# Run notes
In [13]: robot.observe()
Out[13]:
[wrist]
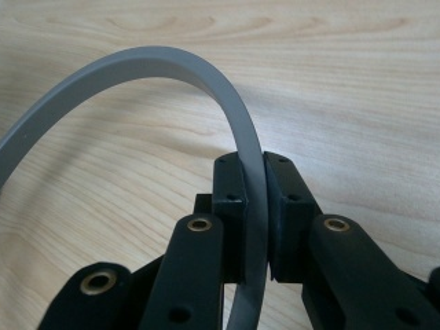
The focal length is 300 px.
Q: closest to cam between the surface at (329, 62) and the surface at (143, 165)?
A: The surface at (329, 62).
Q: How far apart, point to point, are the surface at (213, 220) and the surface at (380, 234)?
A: 94 millimetres.
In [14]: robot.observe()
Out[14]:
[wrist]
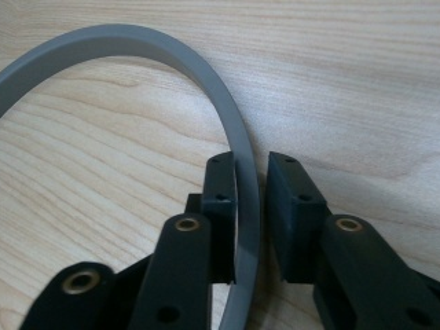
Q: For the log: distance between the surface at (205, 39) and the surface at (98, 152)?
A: 79 millimetres.
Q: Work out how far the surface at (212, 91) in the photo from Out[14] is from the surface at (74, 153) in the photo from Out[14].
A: 87 millimetres.
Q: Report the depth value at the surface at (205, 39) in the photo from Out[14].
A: 150 millimetres.
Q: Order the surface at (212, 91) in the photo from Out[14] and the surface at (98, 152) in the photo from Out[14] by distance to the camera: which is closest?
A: The surface at (212, 91) in the photo from Out[14].
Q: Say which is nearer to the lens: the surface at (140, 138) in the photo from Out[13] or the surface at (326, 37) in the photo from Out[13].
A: The surface at (326, 37) in the photo from Out[13].
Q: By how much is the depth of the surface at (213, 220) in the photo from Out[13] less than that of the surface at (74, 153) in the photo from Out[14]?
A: 86 millimetres.
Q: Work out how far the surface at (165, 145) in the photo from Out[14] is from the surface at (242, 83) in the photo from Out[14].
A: 45 millimetres.
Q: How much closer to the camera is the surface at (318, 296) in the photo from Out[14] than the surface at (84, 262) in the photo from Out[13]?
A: 122 millimetres.
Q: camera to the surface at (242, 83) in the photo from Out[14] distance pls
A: 134 millimetres.
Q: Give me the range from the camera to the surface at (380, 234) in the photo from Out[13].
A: 131 millimetres.
